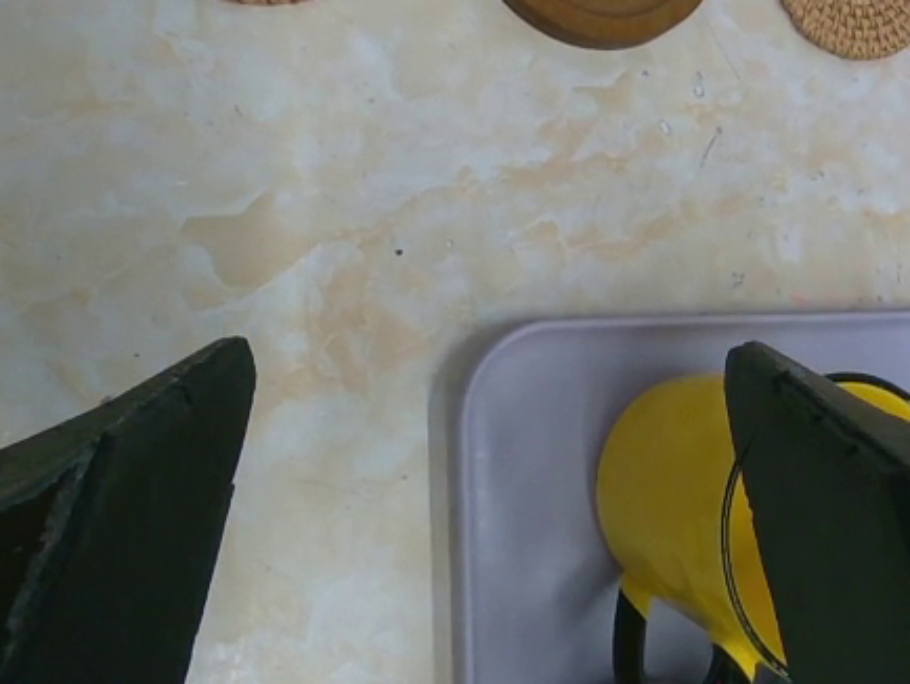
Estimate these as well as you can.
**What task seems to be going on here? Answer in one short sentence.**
A gripper seems to be picking up a yellow cup from a tray or placing it there.

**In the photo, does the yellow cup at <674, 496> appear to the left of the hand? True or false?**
False.

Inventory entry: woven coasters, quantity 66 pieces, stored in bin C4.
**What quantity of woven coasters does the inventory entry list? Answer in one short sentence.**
The entry lists 66 pieces.

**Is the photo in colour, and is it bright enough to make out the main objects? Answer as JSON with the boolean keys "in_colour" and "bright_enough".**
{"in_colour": true, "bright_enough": true}

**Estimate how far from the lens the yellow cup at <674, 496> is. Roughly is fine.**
25 centimetres.

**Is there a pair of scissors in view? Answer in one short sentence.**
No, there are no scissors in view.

